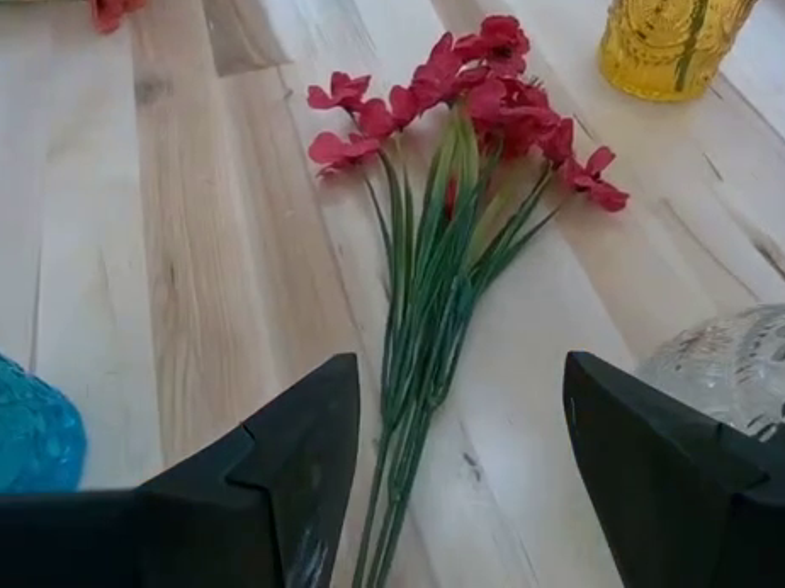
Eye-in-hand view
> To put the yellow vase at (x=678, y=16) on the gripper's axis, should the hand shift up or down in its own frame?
Up.
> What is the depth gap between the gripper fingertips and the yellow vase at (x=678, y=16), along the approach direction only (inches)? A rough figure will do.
About 7 in.
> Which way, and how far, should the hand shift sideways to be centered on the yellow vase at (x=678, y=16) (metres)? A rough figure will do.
Right: 0.11 m.
